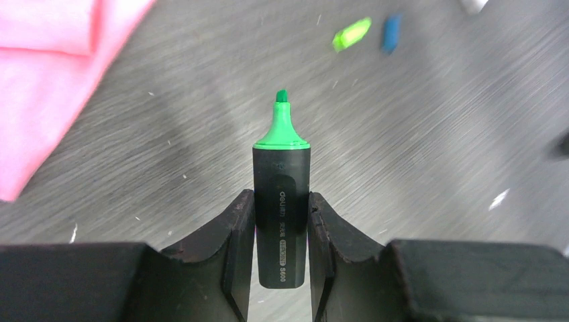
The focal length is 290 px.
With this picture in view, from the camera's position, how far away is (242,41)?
0.748 ft

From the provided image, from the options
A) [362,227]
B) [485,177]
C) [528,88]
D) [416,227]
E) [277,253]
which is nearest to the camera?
[277,253]

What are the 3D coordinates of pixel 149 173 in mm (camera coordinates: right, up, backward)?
(-95, -8, -205)

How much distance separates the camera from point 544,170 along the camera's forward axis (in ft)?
1.334

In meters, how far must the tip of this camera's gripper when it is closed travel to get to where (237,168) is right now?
0.089

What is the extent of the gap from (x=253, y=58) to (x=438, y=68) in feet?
0.696

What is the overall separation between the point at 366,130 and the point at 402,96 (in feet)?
0.193

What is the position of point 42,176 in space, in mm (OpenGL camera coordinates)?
(-152, -8, -180)

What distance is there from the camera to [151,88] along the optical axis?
20.3 cm

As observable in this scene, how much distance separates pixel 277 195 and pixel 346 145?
0.501 ft

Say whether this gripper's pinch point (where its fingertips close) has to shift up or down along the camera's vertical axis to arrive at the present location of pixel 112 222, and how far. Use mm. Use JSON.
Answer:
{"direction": "down", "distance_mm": 23}

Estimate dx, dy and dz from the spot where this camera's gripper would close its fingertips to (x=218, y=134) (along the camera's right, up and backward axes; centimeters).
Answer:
(-4.8, 4.0, -7.3)

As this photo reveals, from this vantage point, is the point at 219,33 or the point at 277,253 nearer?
the point at 277,253

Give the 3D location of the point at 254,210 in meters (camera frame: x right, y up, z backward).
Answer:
(-0.014, -0.023, -0.139)

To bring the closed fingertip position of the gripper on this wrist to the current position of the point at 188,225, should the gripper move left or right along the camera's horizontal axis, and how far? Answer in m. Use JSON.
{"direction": "left", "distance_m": 0.069}

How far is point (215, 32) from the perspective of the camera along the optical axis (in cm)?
21.9

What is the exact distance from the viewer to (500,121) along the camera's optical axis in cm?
36.2

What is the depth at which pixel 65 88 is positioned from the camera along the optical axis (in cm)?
17.6

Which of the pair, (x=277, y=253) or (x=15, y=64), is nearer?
(x=277, y=253)

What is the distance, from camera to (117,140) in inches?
7.71

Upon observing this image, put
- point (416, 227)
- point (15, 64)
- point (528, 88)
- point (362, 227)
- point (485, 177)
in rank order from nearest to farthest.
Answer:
1. point (15, 64)
2. point (362, 227)
3. point (416, 227)
4. point (485, 177)
5. point (528, 88)

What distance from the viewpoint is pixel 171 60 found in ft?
0.681

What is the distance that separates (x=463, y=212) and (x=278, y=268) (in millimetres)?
292

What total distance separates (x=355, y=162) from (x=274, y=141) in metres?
0.162

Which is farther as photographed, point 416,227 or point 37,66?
point 416,227

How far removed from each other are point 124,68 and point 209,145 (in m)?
0.077

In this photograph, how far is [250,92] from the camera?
9.14 inches
